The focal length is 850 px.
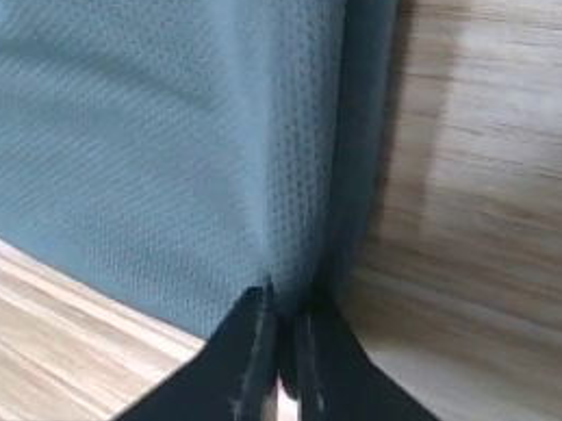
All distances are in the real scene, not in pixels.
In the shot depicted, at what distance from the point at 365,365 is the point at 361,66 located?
0.141 ft

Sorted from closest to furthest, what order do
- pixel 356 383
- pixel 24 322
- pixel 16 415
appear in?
pixel 356 383, pixel 24 322, pixel 16 415

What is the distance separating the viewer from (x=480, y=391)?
131mm

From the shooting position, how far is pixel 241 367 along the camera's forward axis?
0.105m

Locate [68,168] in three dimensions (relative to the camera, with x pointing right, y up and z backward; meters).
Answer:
(-0.043, 0.009, -0.174)

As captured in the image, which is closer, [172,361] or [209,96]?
[209,96]

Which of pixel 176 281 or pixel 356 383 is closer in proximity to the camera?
pixel 356 383

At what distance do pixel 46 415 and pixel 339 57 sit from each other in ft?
0.582

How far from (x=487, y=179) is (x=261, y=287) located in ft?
0.151

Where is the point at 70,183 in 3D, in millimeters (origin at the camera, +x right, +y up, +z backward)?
(-43, 6, -175)

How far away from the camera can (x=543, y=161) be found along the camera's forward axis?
11.0 cm

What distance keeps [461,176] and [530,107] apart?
0.016 m

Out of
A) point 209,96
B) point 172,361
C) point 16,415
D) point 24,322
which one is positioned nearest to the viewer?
point 209,96

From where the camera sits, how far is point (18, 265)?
0.766 ft

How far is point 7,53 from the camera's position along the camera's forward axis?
0.171 m

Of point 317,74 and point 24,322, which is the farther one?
point 24,322

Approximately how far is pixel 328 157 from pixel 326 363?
0.033 meters

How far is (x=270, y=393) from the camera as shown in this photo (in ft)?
0.315

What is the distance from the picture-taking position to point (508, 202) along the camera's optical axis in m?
0.116

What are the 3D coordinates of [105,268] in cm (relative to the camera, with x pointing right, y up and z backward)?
(-3.6, -1.2, -17.7)

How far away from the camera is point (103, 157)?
0.166m

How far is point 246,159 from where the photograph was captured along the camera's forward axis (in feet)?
0.459

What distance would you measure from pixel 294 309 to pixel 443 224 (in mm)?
28
